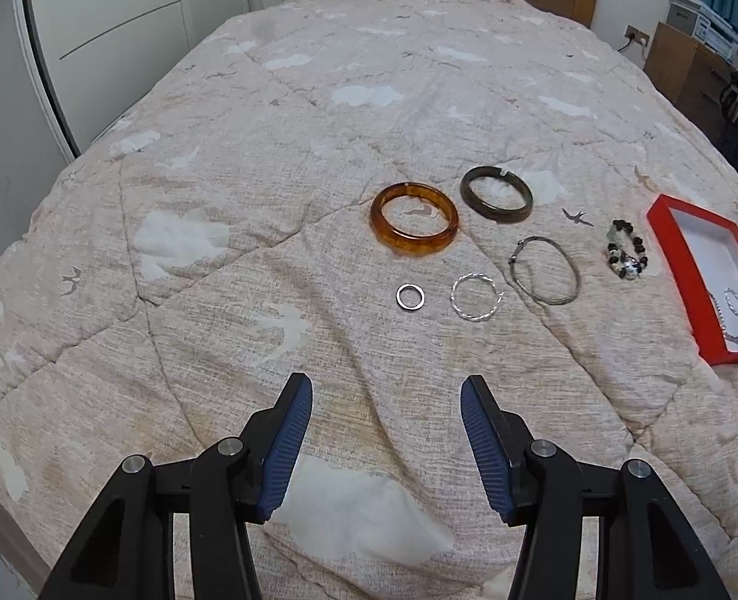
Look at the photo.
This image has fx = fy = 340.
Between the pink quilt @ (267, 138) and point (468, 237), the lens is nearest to point (468, 237).
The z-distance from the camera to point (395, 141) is 13.8 in.
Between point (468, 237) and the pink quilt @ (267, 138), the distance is 10.1 in.
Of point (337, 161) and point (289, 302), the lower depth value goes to point (289, 302).
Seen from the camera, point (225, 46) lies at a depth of 26.0 in.
